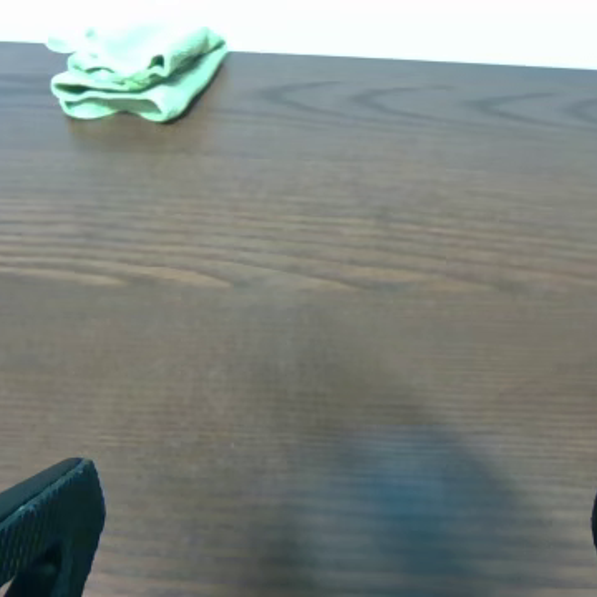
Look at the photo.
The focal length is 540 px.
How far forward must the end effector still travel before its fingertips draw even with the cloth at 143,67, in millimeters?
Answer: 396 millimeters
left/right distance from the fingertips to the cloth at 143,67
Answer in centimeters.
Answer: left: 16.1 centimeters
